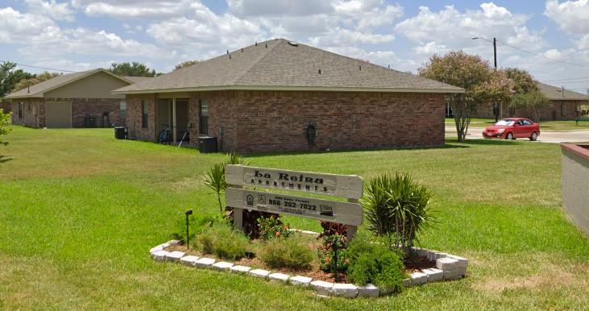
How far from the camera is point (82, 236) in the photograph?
9.34 metres

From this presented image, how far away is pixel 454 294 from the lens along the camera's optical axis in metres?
6.47

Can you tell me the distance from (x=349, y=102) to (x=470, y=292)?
20.9 meters

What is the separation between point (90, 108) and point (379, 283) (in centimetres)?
4842

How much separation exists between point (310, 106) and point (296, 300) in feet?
66.3

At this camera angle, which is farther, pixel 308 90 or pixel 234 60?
pixel 234 60

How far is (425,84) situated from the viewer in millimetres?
29172

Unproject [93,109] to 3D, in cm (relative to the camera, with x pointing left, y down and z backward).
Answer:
(1660, -382, -5134)

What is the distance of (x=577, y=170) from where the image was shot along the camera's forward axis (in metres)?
10.2

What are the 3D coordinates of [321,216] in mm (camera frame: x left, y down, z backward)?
(-332, 738, -7555)

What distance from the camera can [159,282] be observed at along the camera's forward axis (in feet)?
22.8

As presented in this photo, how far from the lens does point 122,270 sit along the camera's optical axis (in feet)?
24.5

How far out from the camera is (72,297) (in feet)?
21.1

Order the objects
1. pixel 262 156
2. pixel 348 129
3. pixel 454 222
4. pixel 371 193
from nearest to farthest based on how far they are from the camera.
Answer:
pixel 371 193, pixel 454 222, pixel 262 156, pixel 348 129

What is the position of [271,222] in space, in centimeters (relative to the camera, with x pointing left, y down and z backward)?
(31, 90, -834)

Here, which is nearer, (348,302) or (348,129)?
(348,302)

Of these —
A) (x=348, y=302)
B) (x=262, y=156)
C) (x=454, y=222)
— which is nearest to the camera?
(x=348, y=302)

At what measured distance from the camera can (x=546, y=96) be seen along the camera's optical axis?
6838 cm

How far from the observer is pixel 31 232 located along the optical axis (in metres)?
9.64

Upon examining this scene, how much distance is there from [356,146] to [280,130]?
3.87 meters

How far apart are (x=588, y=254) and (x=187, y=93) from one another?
72.9 feet

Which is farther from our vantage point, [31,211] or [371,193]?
[31,211]

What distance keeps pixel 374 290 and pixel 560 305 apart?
1.81 meters
